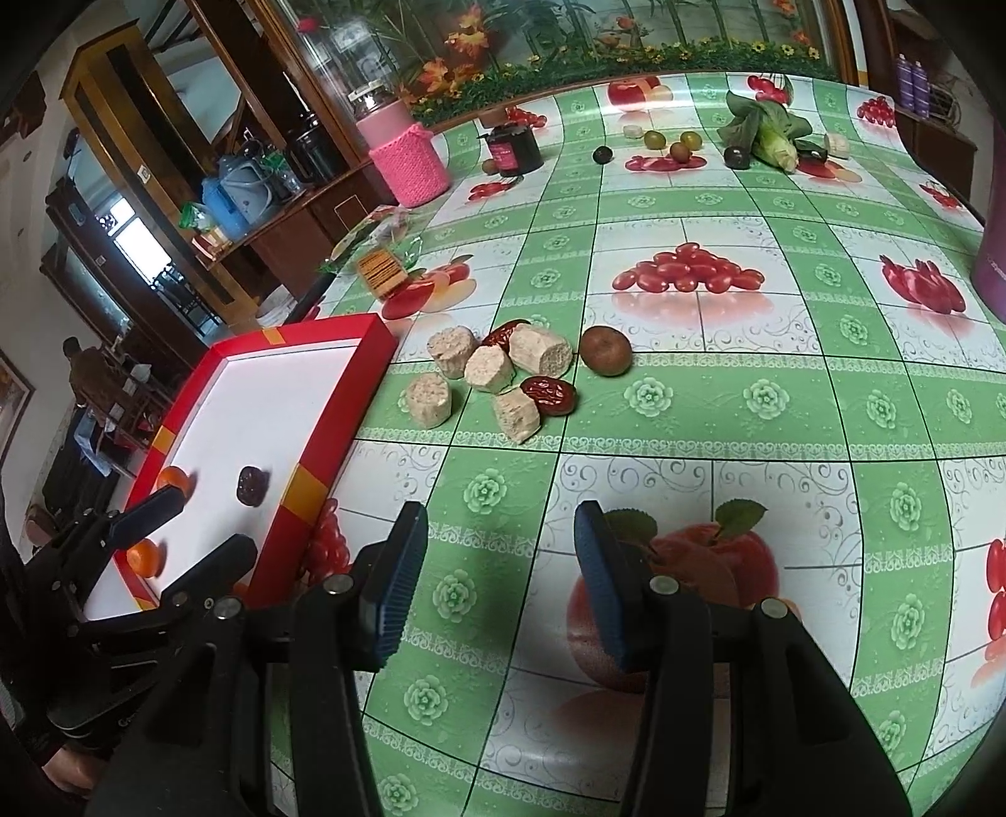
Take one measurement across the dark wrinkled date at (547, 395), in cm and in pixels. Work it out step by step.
True span ≈ 2.5 cm
Opposite edges: (523, 391), (576, 402)
Apparent span = √((576 - 523)² + (402 - 391)²) = 54 px
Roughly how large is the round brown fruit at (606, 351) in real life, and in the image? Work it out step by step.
True span ≈ 2.5 cm
Opposite edges: (578, 351), (631, 351)
Apparent span = 631 - 578 = 53 px
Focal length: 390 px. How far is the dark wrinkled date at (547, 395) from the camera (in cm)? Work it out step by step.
Depth = focal length × true span / apparent span = 390 × 2.5 / 54 = 18.1 cm
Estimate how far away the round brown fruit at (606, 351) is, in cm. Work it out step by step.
Depth = focal length × true span / apparent span = 390 × 2.5 / 53 = 18.4 cm
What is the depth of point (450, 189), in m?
0.45
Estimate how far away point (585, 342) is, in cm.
17.9
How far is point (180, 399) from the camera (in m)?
0.30
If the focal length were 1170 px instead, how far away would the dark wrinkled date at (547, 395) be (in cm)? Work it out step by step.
Depth = focal length × true span / apparent span = 1170 × 2.5 / 54 = 54.2 cm
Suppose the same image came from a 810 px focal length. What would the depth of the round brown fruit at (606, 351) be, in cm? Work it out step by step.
Depth = focal length × true span / apparent span = 810 × 2.5 / 53 = 38.2 cm
